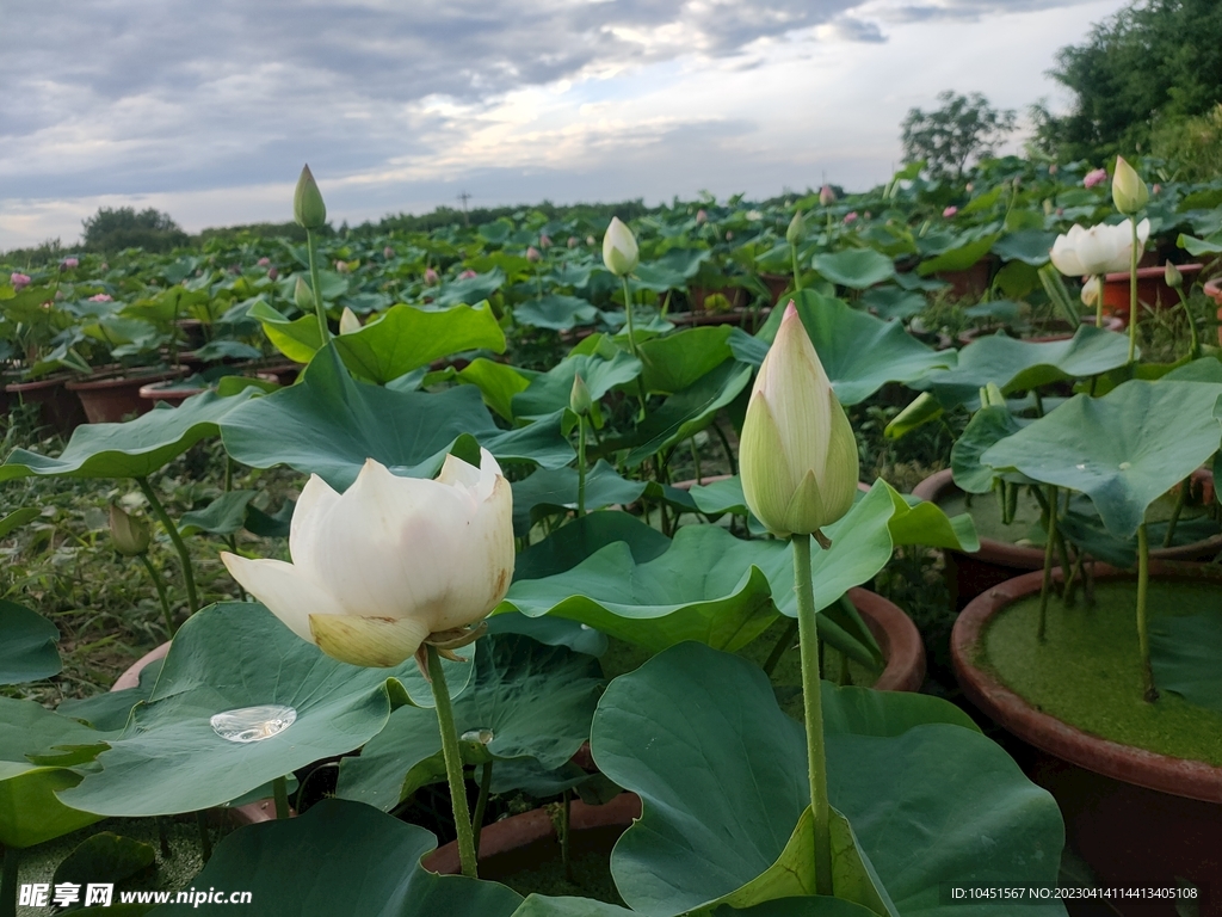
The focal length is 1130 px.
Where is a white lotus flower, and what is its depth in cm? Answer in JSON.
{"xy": [390, 559], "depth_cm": 57.6}
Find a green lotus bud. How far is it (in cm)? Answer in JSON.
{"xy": [796, 439], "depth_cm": 55.4}
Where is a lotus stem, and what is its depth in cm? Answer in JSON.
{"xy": [814, 713], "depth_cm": 57.6}
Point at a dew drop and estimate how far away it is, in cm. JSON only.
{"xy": [253, 722], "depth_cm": 73.6}
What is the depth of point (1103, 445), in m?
0.997
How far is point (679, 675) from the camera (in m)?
0.700
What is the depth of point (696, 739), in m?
0.681
